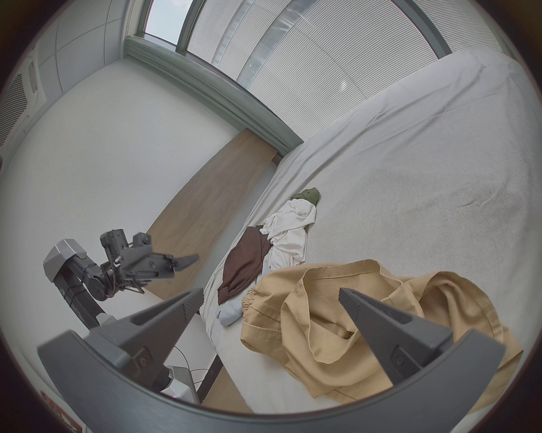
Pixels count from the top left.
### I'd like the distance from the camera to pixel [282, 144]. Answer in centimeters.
around 128.0cm

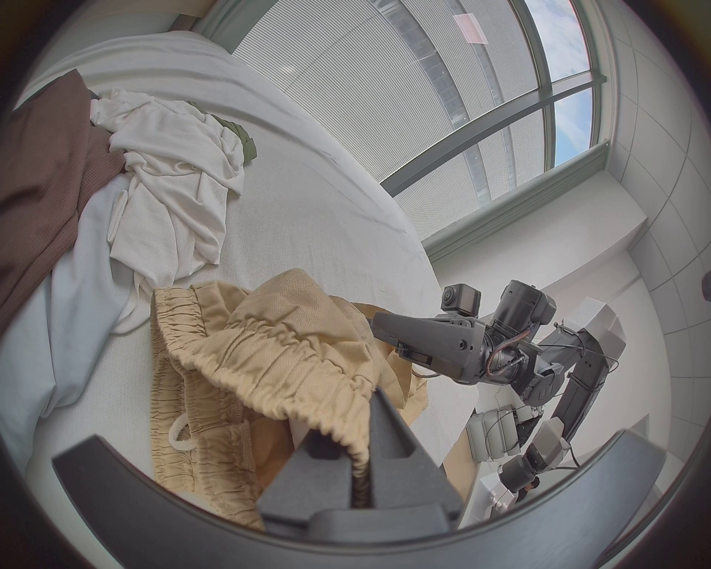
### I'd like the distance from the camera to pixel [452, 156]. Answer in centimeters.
around 112.6cm

